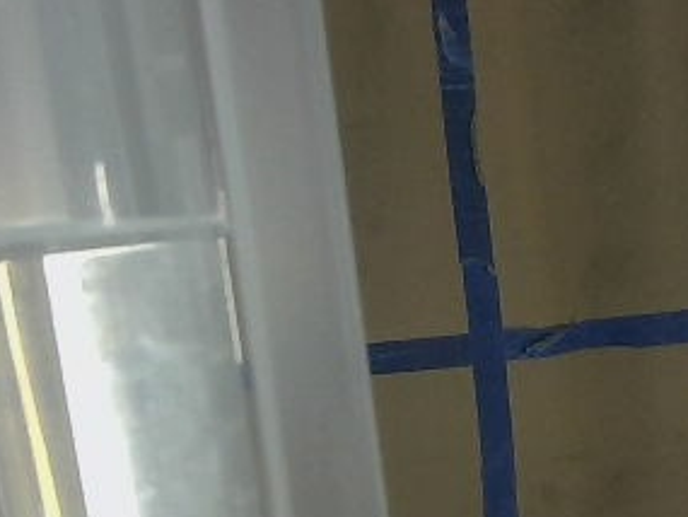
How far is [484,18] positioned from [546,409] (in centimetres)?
11.5

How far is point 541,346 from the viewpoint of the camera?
12.88 inches

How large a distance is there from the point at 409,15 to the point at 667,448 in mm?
148

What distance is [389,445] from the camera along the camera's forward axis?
1.106ft

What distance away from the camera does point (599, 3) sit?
307 mm

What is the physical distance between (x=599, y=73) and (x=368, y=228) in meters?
0.079

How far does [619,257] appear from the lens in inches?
12.60

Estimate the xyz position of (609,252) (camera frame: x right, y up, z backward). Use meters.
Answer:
(0.077, 0.002, -0.320)

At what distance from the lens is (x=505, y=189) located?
0.319 meters

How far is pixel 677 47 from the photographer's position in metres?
0.308

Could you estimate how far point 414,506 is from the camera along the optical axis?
34.0 centimetres

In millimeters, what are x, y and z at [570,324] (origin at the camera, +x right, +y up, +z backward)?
(66, -19, -325)

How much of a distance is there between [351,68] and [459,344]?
0.086 m

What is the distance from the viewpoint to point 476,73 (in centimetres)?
31.4

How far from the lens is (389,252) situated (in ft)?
1.070

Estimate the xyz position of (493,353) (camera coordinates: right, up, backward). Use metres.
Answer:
(0.044, -0.028, -0.329)
